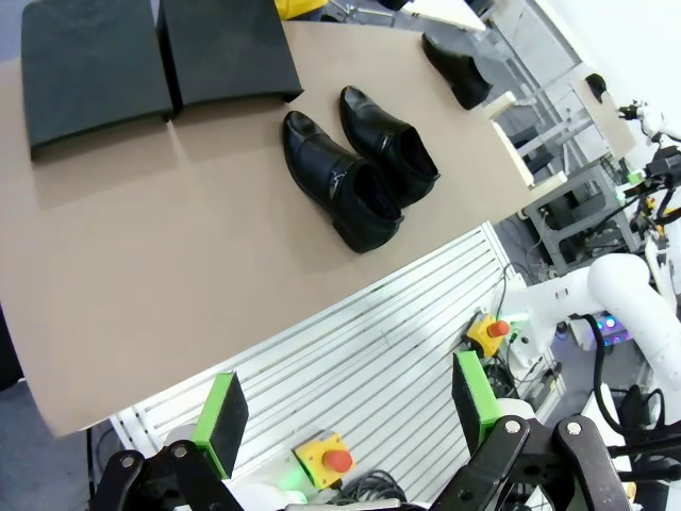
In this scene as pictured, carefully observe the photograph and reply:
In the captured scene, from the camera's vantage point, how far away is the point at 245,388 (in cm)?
61.3

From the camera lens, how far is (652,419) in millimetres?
2011

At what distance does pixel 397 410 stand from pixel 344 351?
0.17 m

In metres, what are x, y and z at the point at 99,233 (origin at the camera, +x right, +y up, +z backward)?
(-0.319, 0.037, -0.438)

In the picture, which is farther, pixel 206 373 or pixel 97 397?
pixel 206 373

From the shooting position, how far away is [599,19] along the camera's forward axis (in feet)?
8.26

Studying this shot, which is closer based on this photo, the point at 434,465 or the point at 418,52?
the point at 434,465

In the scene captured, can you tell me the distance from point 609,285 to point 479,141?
1.669 feet

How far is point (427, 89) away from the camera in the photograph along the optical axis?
911mm

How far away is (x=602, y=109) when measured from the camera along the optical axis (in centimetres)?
206.6

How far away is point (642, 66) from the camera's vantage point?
243.4cm

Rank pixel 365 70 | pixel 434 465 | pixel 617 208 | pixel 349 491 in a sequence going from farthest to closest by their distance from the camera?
1. pixel 617 208
2. pixel 365 70
3. pixel 434 465
4. pixel 349 491

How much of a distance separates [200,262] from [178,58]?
309 mm

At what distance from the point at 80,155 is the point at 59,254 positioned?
0.494 ft

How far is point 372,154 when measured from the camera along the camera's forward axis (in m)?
0.69

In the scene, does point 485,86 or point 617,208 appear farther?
point 617,208

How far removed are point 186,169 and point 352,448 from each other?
0.56 meters

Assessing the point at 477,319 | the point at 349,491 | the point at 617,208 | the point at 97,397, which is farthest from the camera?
the point at 617,208

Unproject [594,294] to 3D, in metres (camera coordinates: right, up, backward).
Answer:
(0.548, -0.071, -0.717)

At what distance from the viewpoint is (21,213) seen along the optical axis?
384mm

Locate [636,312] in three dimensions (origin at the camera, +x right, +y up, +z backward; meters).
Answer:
(0.574, -0.099, -0.595)

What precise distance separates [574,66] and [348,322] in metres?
3.58

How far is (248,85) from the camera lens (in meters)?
0.55
